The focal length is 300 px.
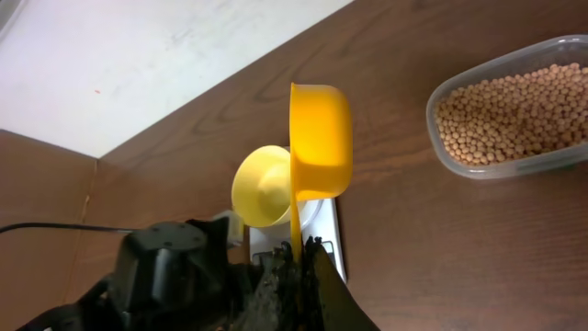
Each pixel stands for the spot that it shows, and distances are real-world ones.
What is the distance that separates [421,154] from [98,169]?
99.5cm

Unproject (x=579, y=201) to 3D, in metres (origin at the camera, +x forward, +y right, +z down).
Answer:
(0.288, 0.280, 0.037)

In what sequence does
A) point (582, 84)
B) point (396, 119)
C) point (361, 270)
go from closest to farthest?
point (582, 84), point (361, 270), point (396, 119)

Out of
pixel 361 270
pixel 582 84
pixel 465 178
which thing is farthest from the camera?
pixel 361 270

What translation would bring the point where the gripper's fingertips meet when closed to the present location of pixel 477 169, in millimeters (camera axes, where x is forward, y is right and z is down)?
(188, 178, -29)

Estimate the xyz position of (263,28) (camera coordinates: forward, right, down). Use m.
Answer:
(0.588, -0.055, -0.268)

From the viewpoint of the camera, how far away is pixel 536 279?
28.8cm

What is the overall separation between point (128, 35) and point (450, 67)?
58.0cm

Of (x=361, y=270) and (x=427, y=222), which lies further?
(x=361, y=270)

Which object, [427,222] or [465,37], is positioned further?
[465,37]

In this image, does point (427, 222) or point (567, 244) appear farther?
point (427, 222)

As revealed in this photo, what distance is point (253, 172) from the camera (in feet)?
1.511

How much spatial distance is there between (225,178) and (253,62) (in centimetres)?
27.0

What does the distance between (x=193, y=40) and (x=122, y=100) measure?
0.936 feet

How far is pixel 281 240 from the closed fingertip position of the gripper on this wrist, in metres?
0.359

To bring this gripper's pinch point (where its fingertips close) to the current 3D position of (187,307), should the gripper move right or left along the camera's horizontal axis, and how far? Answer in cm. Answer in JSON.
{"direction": "left", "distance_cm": 9.7}

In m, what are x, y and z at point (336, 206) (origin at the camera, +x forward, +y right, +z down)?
(0.436, 0.067, 0.062)

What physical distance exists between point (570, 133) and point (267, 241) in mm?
379

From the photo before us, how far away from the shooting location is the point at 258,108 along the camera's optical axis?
0.607 metres

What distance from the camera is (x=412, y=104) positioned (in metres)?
0.419

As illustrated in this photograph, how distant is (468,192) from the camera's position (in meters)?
0.345

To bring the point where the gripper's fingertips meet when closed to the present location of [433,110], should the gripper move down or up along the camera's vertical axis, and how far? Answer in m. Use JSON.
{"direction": "up", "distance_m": 0.093}

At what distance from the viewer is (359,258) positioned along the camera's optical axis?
1.287ft

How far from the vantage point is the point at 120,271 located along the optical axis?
0.828 feet

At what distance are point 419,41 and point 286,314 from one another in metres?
0.479

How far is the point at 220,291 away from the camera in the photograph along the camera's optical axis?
31.2 cm

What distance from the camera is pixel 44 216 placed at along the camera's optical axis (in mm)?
838
